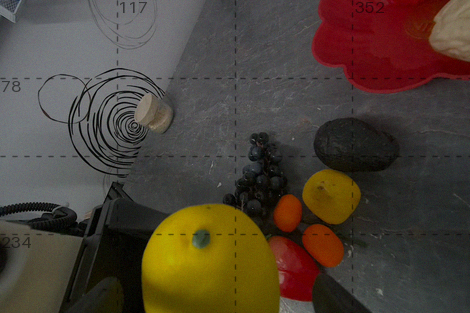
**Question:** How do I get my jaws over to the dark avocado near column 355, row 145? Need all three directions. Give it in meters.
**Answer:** right 0.144, up 0.004, forward 0.140

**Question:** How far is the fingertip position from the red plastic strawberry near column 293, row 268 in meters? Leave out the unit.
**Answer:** 0.168

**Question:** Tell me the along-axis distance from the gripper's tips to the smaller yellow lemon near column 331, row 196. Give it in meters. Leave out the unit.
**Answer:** 0.120

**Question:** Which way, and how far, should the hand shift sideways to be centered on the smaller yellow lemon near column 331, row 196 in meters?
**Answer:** right 0.120

